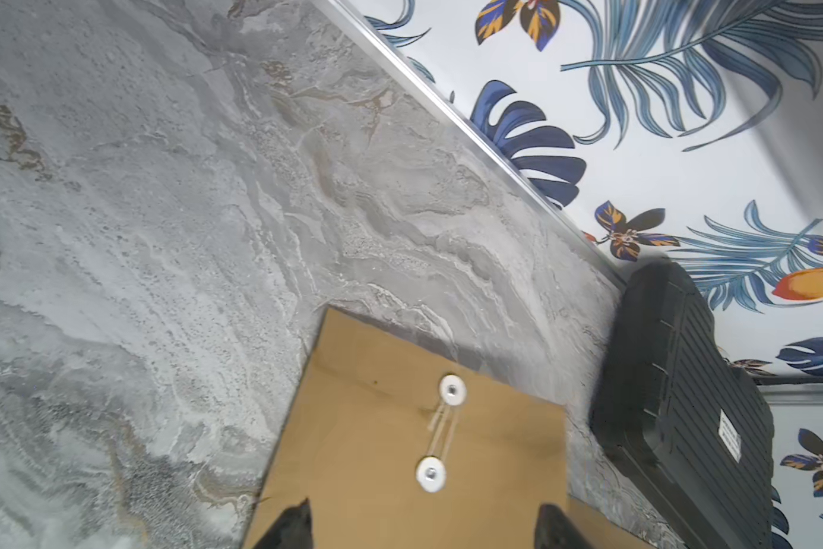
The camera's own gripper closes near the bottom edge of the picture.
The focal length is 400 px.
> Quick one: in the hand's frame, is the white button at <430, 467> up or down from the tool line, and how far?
down by 17.1 centimeters
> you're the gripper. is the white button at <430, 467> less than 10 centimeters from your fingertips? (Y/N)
N
